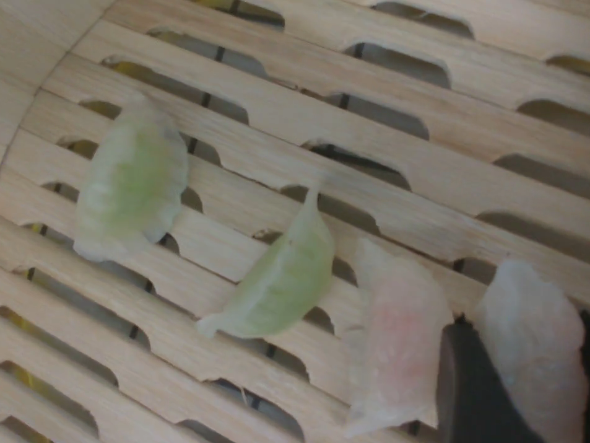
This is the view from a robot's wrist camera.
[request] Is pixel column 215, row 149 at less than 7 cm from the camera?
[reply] nope
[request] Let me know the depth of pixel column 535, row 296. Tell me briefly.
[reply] It's about 11.4 cm away.
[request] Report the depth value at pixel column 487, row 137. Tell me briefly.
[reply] About 14.1 cm.
